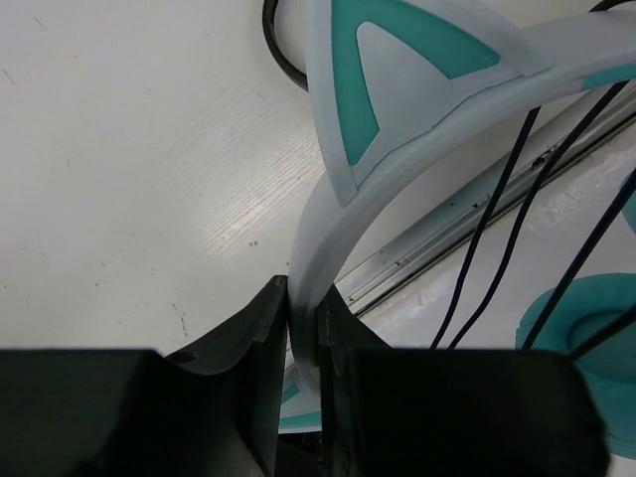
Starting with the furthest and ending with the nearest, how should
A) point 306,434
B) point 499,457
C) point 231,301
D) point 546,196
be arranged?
point 231,301, point 306,434, point 546,196, point 499,457

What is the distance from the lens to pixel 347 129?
0.291ft

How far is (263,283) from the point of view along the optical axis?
405 mm

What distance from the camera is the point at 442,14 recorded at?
78 millimetres

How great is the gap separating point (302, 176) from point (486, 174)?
6.68 inches

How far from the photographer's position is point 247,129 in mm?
371

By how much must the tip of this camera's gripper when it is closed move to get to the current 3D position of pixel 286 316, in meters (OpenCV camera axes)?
(-0.004, 0.008, -0.019)

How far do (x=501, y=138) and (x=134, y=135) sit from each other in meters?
0.348

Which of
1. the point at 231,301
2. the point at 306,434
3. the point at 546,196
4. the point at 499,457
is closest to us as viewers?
the point at 499,457

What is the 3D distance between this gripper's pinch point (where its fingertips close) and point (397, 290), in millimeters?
255

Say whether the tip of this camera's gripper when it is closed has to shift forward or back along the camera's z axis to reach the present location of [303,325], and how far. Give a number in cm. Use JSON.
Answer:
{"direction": "back", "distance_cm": 2.7}

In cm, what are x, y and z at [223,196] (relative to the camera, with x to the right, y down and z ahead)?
(-9.4, -4.6, 38.9)

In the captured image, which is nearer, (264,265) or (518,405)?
(518,405)

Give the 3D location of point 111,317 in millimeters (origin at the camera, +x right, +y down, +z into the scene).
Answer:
(-232, 85, 437)

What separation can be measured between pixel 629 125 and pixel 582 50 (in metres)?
0.334

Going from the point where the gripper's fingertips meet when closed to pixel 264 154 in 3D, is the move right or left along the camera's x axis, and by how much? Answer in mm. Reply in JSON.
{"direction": "left", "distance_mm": 45}

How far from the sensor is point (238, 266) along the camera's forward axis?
1.326 feet

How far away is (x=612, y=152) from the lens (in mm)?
336

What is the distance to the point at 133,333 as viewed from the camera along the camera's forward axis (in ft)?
1.435

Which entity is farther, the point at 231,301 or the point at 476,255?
the point at 231,301

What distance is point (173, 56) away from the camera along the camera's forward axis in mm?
364

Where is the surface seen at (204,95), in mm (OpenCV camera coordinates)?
(-108, -139, 369)

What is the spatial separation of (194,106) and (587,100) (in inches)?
13.88

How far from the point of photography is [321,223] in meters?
0.104

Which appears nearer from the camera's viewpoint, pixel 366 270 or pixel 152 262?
pixel 366 270

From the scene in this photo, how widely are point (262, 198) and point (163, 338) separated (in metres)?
0.198

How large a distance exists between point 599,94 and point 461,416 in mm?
402
